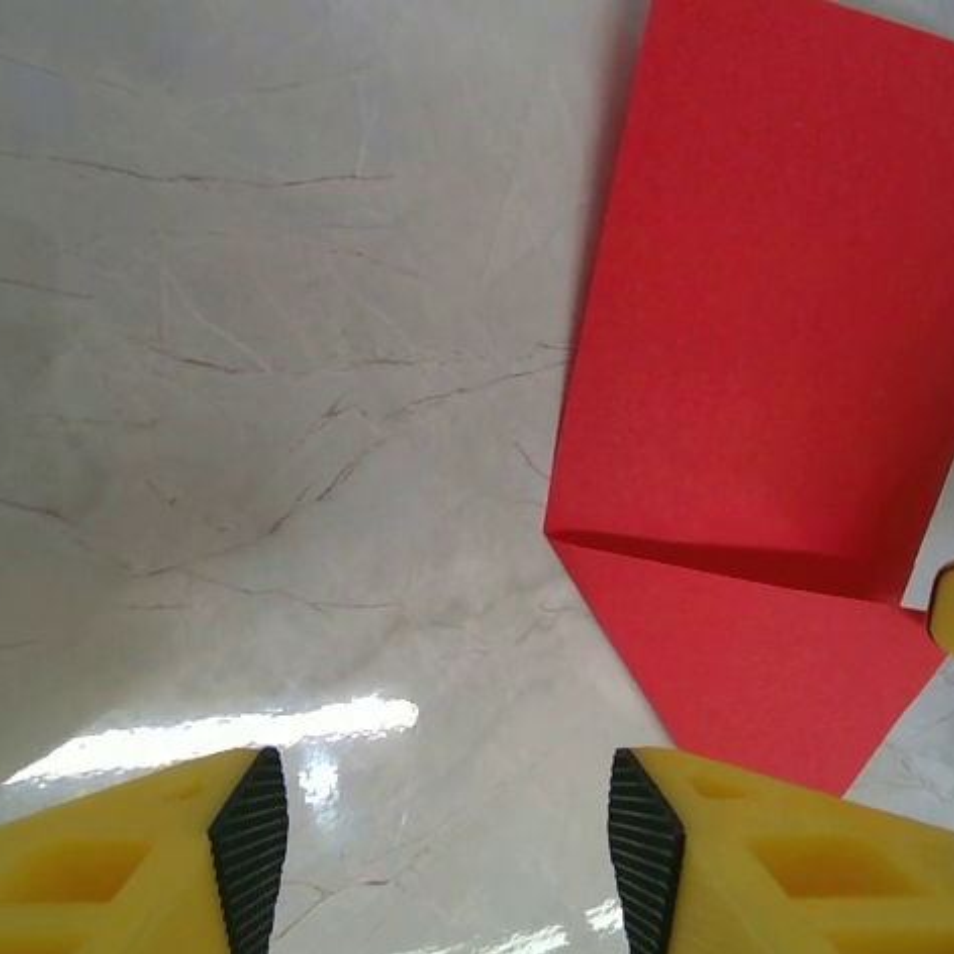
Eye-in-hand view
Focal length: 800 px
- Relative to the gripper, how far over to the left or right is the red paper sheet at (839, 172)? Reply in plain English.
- Measured sideways from the fingers, the position of the red paper sheet at (839, 172) is 0.072 m right.
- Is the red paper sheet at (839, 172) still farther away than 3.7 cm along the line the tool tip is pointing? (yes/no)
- yes
